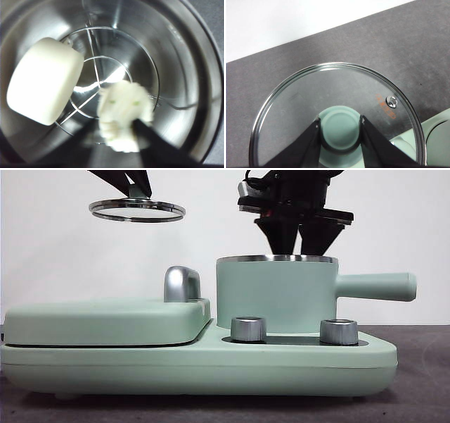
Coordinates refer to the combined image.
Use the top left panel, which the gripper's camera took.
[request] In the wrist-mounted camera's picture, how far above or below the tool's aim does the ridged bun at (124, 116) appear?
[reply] Up by 1.2 centimeters
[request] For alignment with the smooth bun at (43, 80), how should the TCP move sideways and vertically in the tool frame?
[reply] Left by 4.5 centimeters and up by 3.8 centimeters
